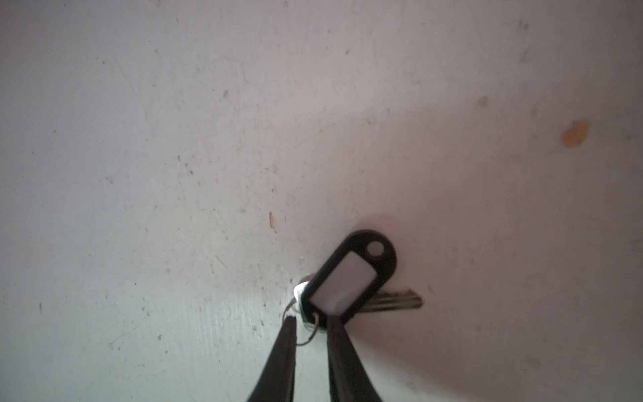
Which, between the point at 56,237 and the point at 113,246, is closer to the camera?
the point at 113,246

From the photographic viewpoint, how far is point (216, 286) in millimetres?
124

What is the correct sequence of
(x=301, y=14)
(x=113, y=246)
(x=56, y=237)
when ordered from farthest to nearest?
1. (x=56, y=237)
2. (x=113, y=246)
3. (x=301, y=14)

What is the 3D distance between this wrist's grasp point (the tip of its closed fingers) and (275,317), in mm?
26

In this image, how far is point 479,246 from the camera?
0.264 feet

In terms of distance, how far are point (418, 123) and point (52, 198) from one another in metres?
0.256

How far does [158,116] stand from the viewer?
12.7 centimetres

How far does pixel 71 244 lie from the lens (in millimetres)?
170

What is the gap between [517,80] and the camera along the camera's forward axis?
0.238ft

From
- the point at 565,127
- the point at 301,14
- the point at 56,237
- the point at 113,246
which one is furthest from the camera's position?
the point at 56,237

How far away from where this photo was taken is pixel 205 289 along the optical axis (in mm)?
128

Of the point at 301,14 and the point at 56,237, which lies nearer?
the point at 301,14

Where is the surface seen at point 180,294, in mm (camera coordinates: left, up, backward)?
(78, -52, -135)

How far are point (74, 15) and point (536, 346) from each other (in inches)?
11.24

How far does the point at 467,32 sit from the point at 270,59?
7.6 cm

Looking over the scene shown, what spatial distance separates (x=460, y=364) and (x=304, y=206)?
8.5 cm

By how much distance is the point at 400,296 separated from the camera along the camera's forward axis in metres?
0.091

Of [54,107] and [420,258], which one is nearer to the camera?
[420,258]

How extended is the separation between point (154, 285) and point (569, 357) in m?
0.197

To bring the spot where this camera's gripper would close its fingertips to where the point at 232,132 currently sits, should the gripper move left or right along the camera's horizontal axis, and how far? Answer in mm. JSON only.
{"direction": "left", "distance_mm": 39}

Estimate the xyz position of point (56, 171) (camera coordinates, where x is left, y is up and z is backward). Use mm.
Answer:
(190, 21, -168)

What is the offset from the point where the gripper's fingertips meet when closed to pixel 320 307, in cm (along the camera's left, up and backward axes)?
(-0.4, 0.6, -0.5)

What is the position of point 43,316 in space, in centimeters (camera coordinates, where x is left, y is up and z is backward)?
(23.4, -9.4, -19.6)

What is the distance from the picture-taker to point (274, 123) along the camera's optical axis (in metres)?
0.103

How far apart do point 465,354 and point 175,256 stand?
0.149 meters

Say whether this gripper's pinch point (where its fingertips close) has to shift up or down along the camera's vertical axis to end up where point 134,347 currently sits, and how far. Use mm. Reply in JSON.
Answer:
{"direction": "down", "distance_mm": 44}

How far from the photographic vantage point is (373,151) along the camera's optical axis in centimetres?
9.0
